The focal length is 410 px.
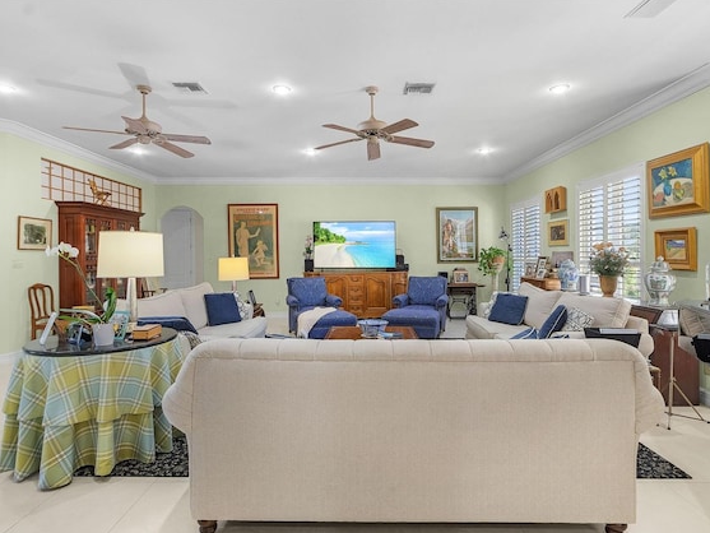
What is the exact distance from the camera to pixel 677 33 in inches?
109

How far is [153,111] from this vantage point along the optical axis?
14.4 feet

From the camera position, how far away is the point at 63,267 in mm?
5567

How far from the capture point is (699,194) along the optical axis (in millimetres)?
3360

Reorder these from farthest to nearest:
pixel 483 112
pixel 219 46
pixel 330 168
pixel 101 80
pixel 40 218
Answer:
pixel 330 168 > pixel 40 218 > pixel 483 112 > pixel 101 80 > pixel 219 46

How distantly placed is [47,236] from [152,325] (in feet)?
12.7

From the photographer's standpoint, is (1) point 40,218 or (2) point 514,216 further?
(2) point 514,216

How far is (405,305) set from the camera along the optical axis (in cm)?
624

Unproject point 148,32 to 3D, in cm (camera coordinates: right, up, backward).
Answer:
(-143, 163, -287)

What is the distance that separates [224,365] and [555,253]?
5.31 m

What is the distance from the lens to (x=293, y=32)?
112 inches

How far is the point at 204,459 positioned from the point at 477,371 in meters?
1.23

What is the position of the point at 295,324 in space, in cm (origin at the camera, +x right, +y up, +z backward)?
(-89, -87, -609)

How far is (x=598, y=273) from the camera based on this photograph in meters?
4.12

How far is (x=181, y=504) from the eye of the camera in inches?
84.1

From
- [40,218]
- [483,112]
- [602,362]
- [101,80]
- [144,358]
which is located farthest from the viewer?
[40,218]

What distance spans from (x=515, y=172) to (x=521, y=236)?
118 centimetres

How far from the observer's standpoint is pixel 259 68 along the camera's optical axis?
11.1 ft

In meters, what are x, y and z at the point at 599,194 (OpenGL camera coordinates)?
(2.92, 0.86, -4.77)

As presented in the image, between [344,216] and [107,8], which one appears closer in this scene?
[107,8]

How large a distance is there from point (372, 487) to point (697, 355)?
163 cm

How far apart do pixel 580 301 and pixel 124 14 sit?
4.01m

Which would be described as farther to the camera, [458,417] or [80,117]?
[80,117]
